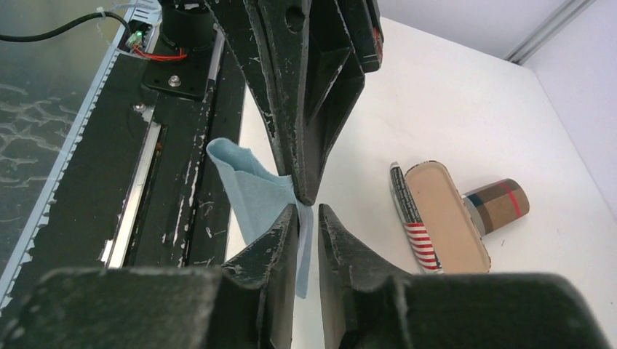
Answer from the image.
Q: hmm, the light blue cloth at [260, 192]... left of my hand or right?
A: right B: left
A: B
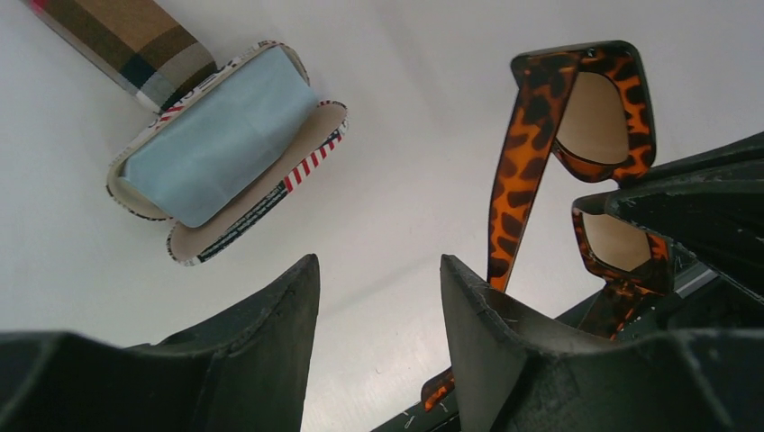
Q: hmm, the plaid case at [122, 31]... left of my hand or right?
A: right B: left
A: B
